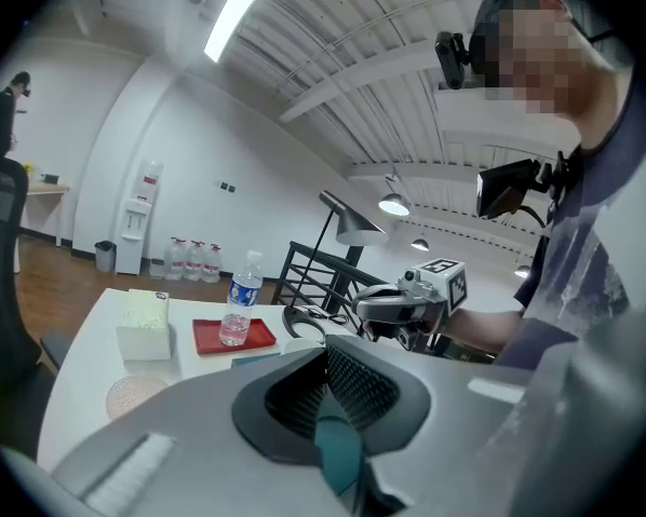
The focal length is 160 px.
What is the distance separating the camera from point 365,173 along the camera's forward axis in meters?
2.971

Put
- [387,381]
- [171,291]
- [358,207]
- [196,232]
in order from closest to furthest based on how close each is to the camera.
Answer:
[387,381] → [171,291] → [196,232] → [358,207]

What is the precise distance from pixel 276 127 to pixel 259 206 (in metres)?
1.338

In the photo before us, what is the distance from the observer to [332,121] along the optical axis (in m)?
2.080

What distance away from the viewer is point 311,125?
95.35 inches

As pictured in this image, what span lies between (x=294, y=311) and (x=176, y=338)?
1.324ft

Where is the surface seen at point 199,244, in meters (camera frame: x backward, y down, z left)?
(-1.914, -0.195, 1.687)

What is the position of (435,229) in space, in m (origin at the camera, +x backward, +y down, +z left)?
(-4.230, -0.856, -3.304)

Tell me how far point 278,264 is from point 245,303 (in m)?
2.714

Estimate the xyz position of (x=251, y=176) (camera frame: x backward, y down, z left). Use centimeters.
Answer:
(-221.8, -125.4, 108.8)

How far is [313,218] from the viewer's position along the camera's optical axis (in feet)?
10.382

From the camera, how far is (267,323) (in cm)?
48.9

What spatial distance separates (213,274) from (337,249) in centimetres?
260.0

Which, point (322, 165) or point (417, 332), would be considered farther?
point (322, 165)

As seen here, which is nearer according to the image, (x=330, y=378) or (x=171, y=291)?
(x=330, y=378)

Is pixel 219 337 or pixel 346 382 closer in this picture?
pixel 346 382

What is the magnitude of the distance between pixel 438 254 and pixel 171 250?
18.676 ft

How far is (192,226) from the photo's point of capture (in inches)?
74.61

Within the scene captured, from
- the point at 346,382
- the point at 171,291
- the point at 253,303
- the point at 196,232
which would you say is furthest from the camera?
the point at 196,232

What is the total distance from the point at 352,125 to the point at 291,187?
142.4 cm

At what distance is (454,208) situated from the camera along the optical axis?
10.152 ft

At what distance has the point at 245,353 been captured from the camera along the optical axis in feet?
1.084

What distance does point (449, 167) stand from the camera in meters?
1.935
